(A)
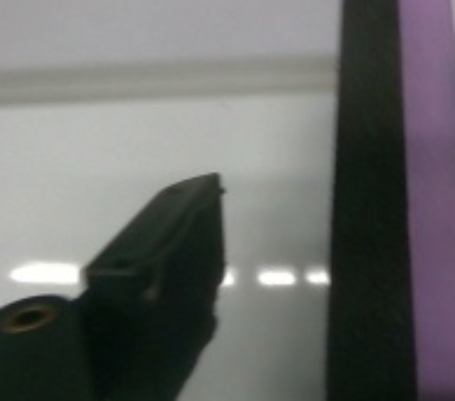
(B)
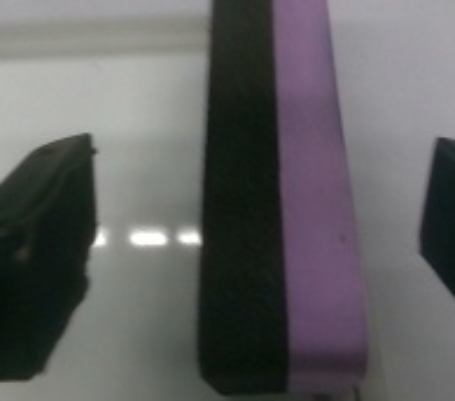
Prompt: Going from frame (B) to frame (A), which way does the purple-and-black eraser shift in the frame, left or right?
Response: right

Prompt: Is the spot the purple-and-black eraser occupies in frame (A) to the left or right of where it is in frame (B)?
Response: right

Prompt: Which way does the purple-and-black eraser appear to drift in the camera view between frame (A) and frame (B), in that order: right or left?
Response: left

